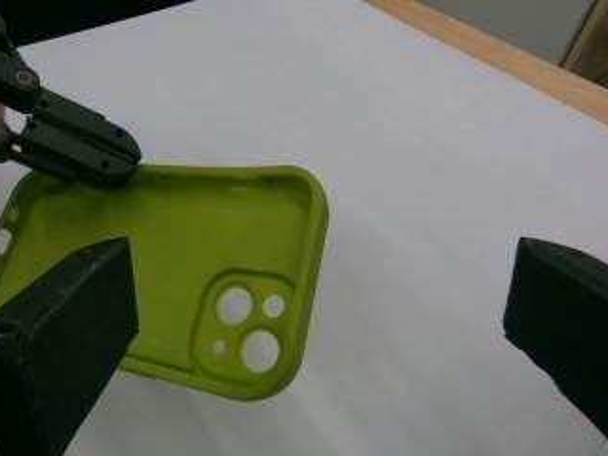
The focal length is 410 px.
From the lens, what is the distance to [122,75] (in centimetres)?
40.6

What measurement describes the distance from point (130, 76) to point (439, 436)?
0.402m

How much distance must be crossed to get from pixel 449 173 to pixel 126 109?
11.28 inches

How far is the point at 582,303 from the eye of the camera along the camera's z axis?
7.7cm

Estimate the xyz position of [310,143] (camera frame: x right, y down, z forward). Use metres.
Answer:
(0.005, -0.070, 0.344)

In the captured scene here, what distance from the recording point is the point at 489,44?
1.612 feet

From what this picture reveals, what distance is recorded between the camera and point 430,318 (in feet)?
0.803

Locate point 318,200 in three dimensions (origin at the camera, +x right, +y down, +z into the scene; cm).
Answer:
(0.4, -0.9, 13.4)

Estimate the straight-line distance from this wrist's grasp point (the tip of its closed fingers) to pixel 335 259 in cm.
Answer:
15.9

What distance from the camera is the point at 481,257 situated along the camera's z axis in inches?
10.78

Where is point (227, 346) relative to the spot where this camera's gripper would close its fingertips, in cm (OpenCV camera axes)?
(-2.8, 3.2, 2.1)

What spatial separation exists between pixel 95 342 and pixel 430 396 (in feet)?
0.617

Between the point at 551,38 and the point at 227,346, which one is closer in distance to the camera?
the point at 227,346

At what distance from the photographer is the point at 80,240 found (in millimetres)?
170

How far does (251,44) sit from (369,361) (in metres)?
0.364

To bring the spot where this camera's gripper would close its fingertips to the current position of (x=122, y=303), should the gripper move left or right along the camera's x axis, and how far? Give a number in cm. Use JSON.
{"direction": "left", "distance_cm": 4.0}

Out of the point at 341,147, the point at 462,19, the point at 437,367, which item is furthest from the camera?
the point at 462,19

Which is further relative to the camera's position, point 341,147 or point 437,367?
point 341,147

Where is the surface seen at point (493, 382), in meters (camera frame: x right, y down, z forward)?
(0.099, 0.082, 0.221)

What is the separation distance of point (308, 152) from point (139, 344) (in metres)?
0.227

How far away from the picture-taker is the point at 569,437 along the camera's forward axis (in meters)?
0.206

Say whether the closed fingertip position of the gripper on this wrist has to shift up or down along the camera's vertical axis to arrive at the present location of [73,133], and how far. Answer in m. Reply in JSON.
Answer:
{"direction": "up", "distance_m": 0.042}

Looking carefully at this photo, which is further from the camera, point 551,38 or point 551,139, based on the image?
point 551,38

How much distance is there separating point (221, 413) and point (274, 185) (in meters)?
0.129

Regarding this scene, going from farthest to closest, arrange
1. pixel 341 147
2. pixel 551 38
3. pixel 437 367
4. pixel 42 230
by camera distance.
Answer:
pixel 551 38
pixel 341 147
pixel 437 367
pixel 42 230

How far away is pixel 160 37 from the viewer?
45.7 cm

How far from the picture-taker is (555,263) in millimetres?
83
